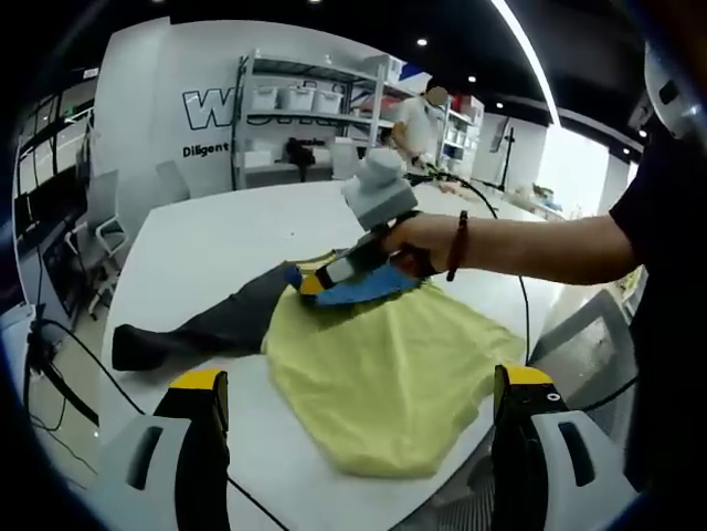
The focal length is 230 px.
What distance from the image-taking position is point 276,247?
0.53m

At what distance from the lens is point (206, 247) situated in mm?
491

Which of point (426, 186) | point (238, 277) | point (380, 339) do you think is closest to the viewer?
point (380, 339)

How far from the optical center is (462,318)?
0.38 meters

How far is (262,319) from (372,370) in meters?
0.18

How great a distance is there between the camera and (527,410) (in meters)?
0.06

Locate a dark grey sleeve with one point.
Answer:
[193,326]

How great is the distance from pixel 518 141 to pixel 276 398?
6.75m

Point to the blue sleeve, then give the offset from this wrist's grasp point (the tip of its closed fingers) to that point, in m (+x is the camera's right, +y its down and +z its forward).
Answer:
[365, 285], offset (0.014, -0.013, 0.292)

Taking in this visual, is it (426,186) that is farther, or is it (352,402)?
(426,186)

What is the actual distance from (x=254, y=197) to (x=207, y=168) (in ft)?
5.99

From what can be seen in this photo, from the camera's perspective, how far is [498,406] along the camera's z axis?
7.9cm

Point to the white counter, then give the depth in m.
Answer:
(210, 238), 0.531 m

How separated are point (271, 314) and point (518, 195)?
374.4 cm

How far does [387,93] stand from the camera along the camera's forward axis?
266.8 cm

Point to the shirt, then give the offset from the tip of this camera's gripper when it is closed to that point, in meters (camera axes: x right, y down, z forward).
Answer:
(386, 354), offset (0.040, 0.070, 0.175)

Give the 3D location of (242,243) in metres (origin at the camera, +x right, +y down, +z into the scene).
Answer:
(-0.284, -0.051, 0.523)

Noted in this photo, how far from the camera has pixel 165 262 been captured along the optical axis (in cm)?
41.0

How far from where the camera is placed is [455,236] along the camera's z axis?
21.1cm

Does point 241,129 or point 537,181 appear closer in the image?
point 241,129

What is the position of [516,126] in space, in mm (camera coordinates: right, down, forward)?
(4097, -3579, 4250)
